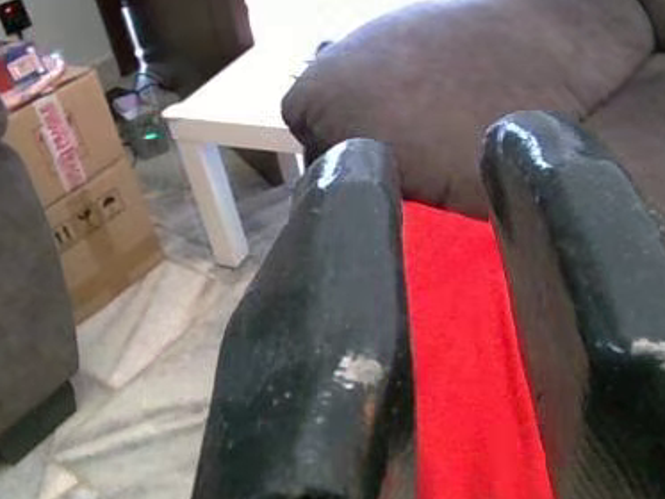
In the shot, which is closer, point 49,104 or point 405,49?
point 405,49

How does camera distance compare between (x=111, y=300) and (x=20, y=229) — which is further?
(x=111, y=300)

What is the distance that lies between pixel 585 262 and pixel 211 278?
1394mm

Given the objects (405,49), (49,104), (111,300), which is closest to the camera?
(405,49)

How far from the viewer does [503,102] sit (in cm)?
75.2

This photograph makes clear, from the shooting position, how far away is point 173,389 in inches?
48.20

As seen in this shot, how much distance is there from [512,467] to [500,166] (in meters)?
0.568

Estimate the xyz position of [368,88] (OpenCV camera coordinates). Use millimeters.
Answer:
(36, -169, 737)

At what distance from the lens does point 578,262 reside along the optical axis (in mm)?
65

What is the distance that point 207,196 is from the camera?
4.403ft

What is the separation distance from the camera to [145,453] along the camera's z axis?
113.2cm

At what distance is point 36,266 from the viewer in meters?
1.050

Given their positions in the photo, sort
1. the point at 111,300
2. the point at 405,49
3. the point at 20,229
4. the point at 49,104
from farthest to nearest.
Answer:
the point at 111,300, the point at 49,104, the point at 20,229, the point at 405,49

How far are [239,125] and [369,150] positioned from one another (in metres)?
1.112

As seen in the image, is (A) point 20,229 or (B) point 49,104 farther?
(B) point 49,104

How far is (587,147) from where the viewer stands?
8.0cm

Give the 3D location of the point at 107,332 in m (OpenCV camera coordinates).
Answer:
(-0.410, 0.148, 1.356)

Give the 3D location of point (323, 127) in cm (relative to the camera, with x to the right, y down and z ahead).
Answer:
(-1.0, -13.1, 76.0)

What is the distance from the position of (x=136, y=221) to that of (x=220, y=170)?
21.4 cm

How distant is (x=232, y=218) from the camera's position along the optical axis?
1.395 meters

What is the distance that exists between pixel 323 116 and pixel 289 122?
0.054 metres

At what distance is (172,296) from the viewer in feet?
4.620

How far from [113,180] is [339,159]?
1.341 metres
